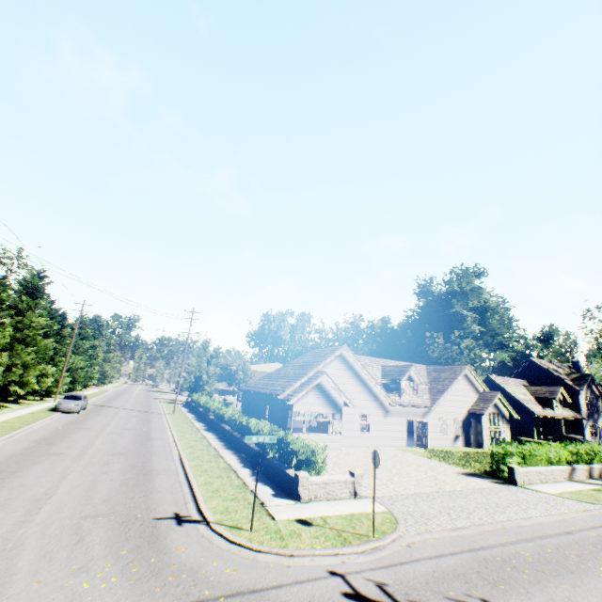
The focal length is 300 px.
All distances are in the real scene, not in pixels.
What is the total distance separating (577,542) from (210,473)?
13.5 metres

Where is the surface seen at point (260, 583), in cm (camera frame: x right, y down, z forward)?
(-87, 601, 640)

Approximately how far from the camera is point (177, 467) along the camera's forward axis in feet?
46.3

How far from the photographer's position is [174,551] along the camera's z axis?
7.29m

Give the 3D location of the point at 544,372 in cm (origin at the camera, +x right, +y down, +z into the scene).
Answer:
(3511, 1039, 4347)

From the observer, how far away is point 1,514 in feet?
27.3

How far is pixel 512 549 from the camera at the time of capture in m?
8.91

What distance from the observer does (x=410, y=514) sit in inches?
428

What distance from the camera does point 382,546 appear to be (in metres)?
8.43

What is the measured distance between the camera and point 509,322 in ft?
253

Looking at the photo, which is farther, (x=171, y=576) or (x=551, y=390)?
(x=551, y=390)

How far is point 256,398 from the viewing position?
87.6 ft

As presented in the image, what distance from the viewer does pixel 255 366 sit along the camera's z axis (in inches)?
2685

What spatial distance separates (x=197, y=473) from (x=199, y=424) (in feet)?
49.8

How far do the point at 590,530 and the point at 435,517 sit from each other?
5.79 meters

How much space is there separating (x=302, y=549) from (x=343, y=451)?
48.6 ft

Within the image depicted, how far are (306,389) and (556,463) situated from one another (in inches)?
642

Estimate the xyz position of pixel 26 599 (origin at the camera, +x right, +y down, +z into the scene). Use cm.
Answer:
(-492, 536, 540)

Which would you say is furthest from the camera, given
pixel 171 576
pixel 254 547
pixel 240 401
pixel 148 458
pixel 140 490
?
pixel 240 401

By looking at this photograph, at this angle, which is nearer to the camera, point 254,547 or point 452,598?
point 452,598

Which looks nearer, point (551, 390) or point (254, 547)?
point (254, 547)

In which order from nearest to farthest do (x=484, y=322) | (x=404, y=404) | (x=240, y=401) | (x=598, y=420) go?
(x=404, y=404), (x=598, y=420), (x=240, y=401), (x=484, y=322)

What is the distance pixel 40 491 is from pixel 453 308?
237ft
